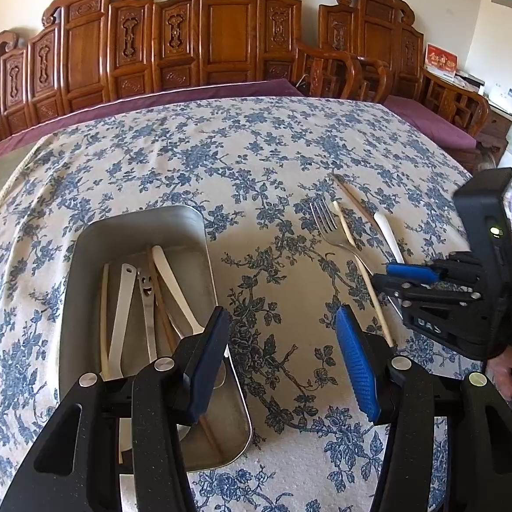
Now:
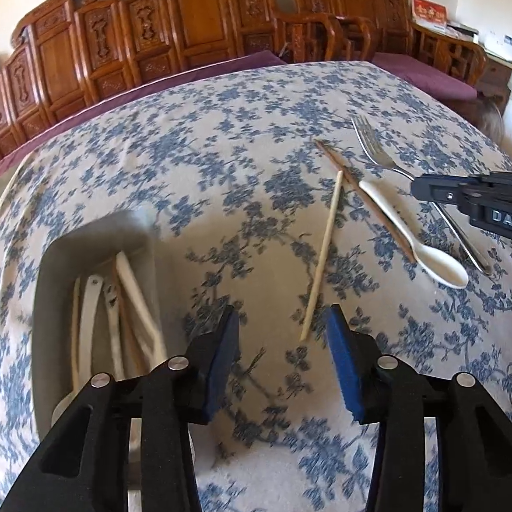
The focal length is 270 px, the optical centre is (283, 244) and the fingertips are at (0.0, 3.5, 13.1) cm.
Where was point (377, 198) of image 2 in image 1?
[388, 231]
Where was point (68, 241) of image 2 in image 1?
[105, 227]
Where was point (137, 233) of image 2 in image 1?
[181, 231]
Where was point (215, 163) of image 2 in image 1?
[247, 180]
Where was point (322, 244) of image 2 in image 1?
[344, 263]
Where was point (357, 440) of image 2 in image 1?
[374, 428]
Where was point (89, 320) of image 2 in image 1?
[124, 307]
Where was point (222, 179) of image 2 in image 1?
[255, 196]
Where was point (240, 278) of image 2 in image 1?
[275, 284]
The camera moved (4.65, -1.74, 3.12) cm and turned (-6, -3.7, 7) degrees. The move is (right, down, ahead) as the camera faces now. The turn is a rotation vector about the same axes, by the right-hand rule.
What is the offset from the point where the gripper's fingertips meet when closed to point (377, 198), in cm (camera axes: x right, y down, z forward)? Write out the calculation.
In image 1: (388, 231)
Lens distortion: too large to triangulate
Depth by eye ≈ 26.0 cm
Right of the camera ≈ 9.6 cm
Down from the camera ≈ -4.8 cm
Offset = (right, down, depth) - fingertips = (9.6, -4.8, 26.0) - (0.0, 3.5, 13.1) = (9.6, -8.3, 12.9) cm
Would the fingertips close on that exact spot? no
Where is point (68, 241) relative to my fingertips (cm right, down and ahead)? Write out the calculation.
In image 1: (105, 227)
Lens distortion: too large to triangulate
Depth by eye ≈ 18.9 cm
Right of the camera ≈ -19.8 cm
Down from the camera ≈ -0.3 cm
Offset = (right, down, depth) - fingertips = (-19.8, -0.3, 18.9) - (0.0, 3.5, 13.1) = (-19.8, -3.8, 5.8) cm
Would the fingertips close on that exact spot? no
